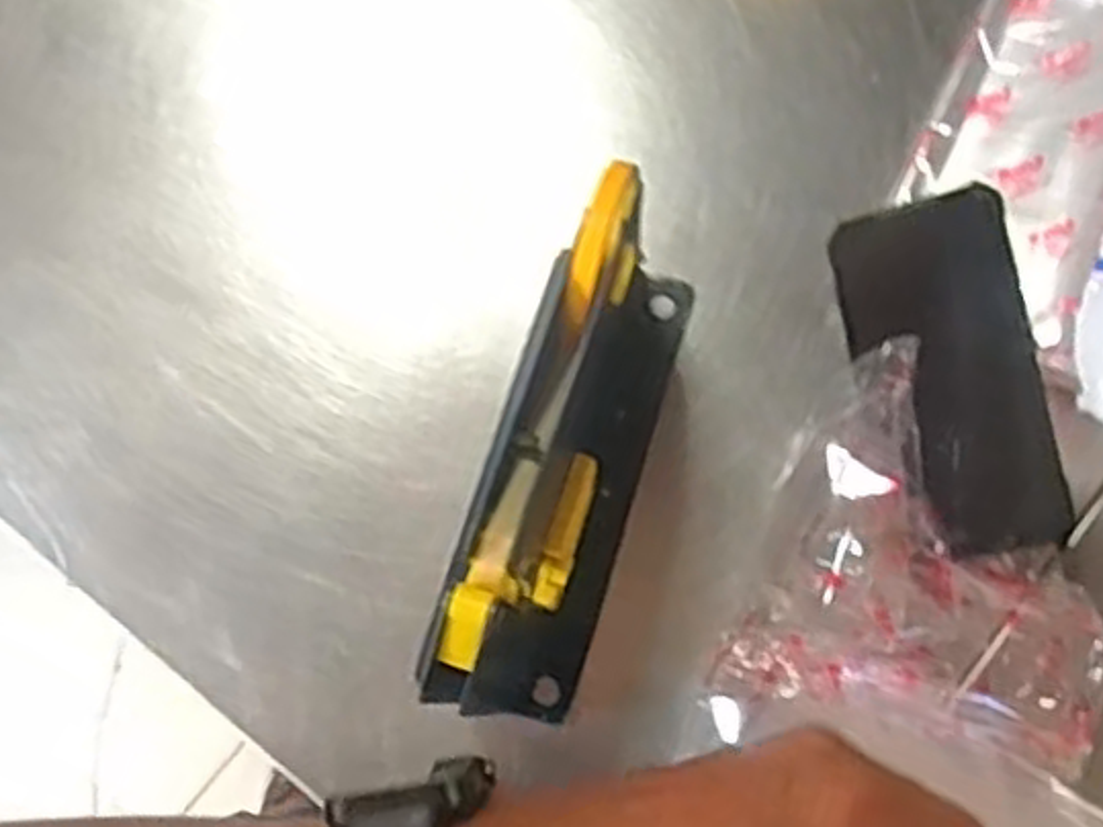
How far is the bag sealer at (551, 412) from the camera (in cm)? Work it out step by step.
Opposite edges: (637, 165), (462, 716)
Real size ≈ 23.6 cm
Apparent size = sqrt((637 - 462)^2 + (716 - 165)^2) = 578 px
Focal length ≈ 1220 px
Depth = focal length * real size / apparent size = 1220 * 23.6 / 578 = 49.8 cm
